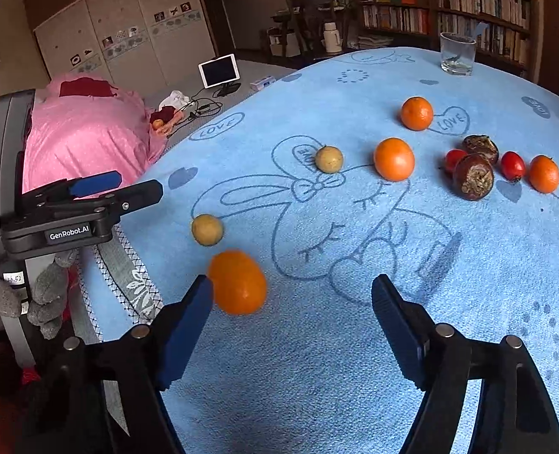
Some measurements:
**Question:** How much is the distance from the spot at pixel (474, 390) to the spot at pixel (148, 84) in m? No need to be exact. Return JSON.
**Answer:** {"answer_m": 4.02}

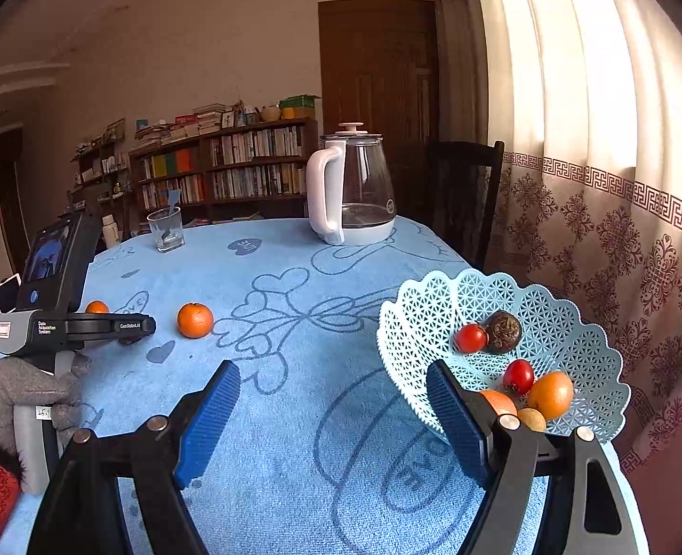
**Question:** How much is the distance from the spot at pixel (325, 284) to the spot at pixel (379, 198) in m? No need to be exact. Return JSON.
**Answer:** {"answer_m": 0.20}

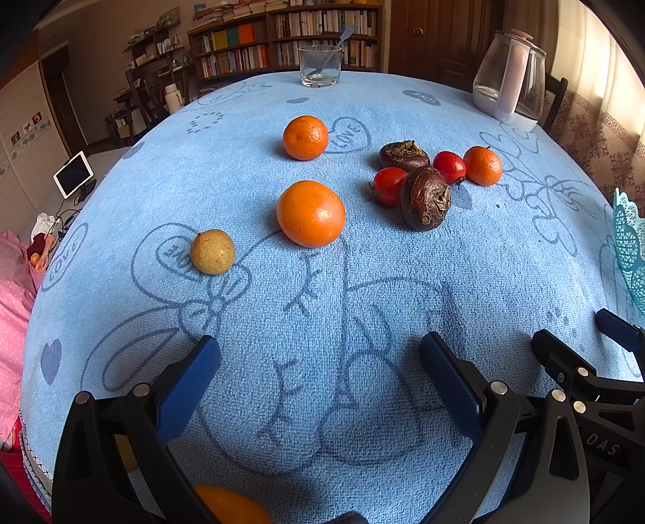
**Question:** How much is the distance from the spot at pixel (251, 163) to the spot at pixel (207, 432) in m? No need to be exact. Return JSON.
**Answer:** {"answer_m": 0.20}

